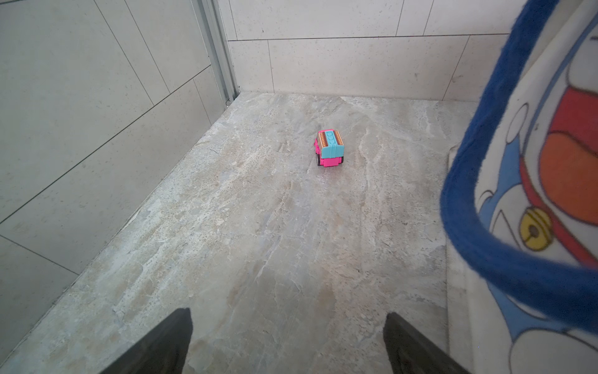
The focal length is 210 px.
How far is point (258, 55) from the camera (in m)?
0.387
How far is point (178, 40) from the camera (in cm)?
32.6
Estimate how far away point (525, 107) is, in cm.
11.2
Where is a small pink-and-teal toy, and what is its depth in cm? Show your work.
Pixel: (329, 144)
Opposite edges: (327, 130), (331, 165)
Span in pixels = sqrt((331 - 327)^2 + (165 - 130)^2) = 35 px
True span: about 3.9 cm
Distance from the camera = focal length * true span / span in pixels = 210 * 3.9 / 35 = 23.4 cm
